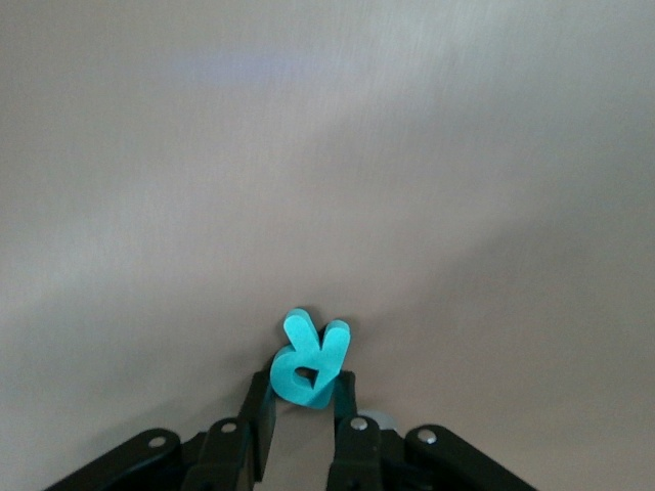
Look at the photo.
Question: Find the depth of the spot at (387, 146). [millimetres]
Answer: around 150 millimetres

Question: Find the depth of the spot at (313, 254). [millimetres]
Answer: around 154 millimetres

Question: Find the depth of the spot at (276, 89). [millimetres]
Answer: around 144 millimetres

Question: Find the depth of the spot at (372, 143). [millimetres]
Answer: around 149 millimetres

